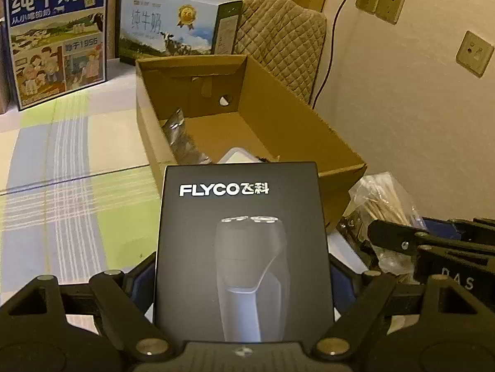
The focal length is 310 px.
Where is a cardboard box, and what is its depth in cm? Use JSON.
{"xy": [243, 271], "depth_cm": 12.6}
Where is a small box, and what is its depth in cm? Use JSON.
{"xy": [163, 20], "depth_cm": 62.0}
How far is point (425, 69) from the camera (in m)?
0.680
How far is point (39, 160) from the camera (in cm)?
43.3
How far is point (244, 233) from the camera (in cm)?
13.4
